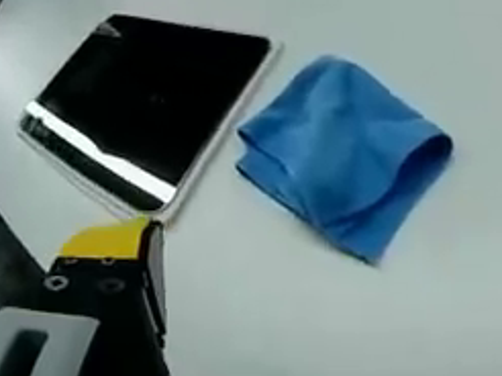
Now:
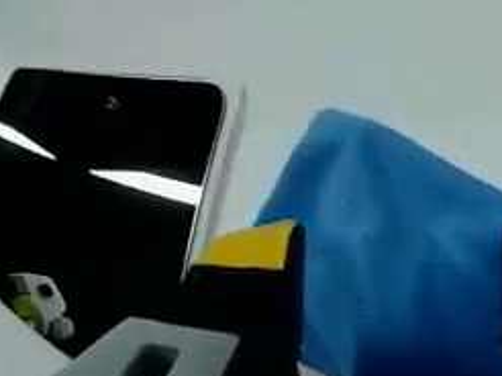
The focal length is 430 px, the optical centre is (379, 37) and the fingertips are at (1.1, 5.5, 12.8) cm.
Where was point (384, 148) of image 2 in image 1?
[355, 76]
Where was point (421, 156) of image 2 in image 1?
[375, 85]
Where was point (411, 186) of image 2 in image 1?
[364, 100]
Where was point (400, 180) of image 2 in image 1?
[359, 96]
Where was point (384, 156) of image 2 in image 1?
[353, 80]
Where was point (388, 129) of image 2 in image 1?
[361, 69]
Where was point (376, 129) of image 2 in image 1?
[354, 67]
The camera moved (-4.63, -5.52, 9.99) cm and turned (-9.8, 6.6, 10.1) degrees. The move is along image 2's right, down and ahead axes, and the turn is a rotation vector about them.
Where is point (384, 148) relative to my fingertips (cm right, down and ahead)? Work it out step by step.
In image 1: (355, 76)
Lens distortion: small
With the camera's turn undone = (355, 76) rotated by (9.8, -6.6, -10.1) degrees = (306, 11)
Disparity in y = 11 - 148 = -137 px
Pixels from centre = 11 - 37 = -26 px
Depth = (focal length · move down - pixels from centre · move ahead) / disparity = (430 · (-5.52) - (-26) · 9.99) / (-137) = (-2373.6 - (-259.74)) / (-137) = -2113.86 / (-137) = 15.4 cm
Right of the camera = (x - centre x) · depth / focal length = (384 - 379) · 15.4 / 430 = 0.2 cm
Down from the camera = (y - centre y) · depth / focal length = (148 - 37) · 15.4 / 430 = 4.0 cm
Offset = (right, down, depth) - fingertips = (0.2, 4.0, 15.4) - (1.1, 5.5, 12.8) = (-0.9, -1.5, 2.6) cm
Between the fingers? no
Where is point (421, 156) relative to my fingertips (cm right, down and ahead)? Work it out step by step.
In image 1: (375, 85)
Lens distortion: small
With the camera's turn undone = (375, 85) rotated by (9.8, -6.6, -10.1) degrees = (327, 16)
Disparity in y = 16 - 156 = -140 px
Pixels from centre = 16 - 37 = -21 px
Depth = (focal length · move down - pixels from centre · move ahead) / disparity = (430 · (-5.52) - (-21) · 9.99) / (-140) = (-2373.6 - (-209.79)) / (-140) = -2163.81 / (-140) = 15.5 cm
Right of the camera = (x - centre x) · depth / focal length = (421 - 379) · 15.5 / 430 = 1.5 cm
Down from the camera = (y - centre y) · depth / focal length = (156 - 37) · 15.5 / 430 = 4.3 cm
Offset = (right, down, depth) - fingertips = (1.5, 4.3, 15.5) - (1.1, 5.5, 12.8) = (0.4, -1.2, 2.7) cm
Between the fingers? no
